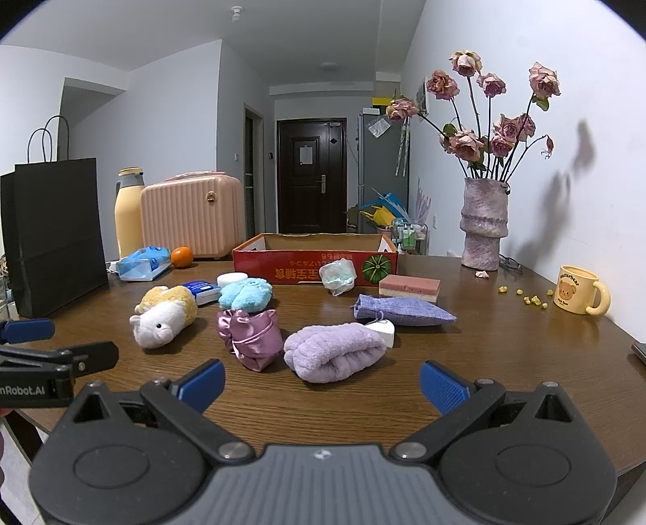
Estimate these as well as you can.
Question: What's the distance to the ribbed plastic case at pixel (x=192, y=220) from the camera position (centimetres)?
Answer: 77.1 centimetres

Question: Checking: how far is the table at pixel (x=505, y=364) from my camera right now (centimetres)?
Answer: 31.9 centimetres

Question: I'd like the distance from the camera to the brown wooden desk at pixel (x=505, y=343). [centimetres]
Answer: 36.4 centimetres

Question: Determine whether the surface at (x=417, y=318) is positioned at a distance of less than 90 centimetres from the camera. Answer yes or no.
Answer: yes

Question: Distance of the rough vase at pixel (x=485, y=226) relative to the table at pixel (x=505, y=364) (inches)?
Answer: 18.6 inches

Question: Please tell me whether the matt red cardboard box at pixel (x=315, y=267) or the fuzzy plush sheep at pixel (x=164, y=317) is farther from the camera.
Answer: the matt red cardboard box

